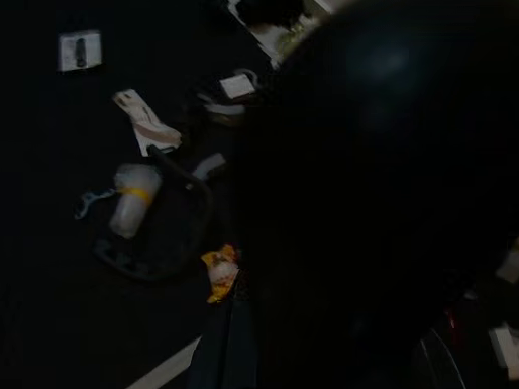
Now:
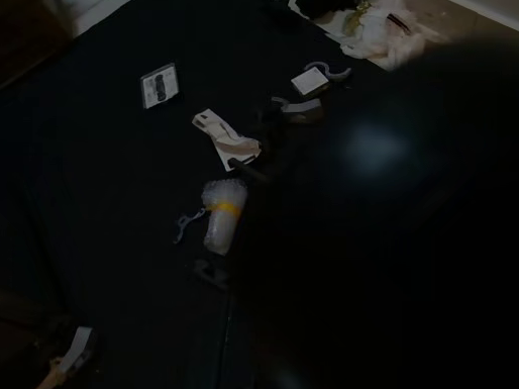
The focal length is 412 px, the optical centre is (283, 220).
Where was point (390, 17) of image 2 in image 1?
hidden
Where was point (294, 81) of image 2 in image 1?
[222, 82]
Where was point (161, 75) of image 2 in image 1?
[83, 39]
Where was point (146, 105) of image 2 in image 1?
[62, 67]
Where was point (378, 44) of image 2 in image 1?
hidden
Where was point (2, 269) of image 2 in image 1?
out of view
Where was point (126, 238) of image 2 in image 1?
[20, 206]
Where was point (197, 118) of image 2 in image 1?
[119, 96]
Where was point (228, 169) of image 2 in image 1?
[145, 154]
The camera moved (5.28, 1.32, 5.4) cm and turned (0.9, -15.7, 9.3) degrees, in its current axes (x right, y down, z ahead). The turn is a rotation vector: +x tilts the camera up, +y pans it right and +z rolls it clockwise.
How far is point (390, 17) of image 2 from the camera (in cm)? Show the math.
Same point in image 1: hidden, so can't triangulate
Depth ~ 93.5 cm
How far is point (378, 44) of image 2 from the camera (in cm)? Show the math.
Same point in image 1: hidden, so can't triangulate
Depth ~ 95.3 cm
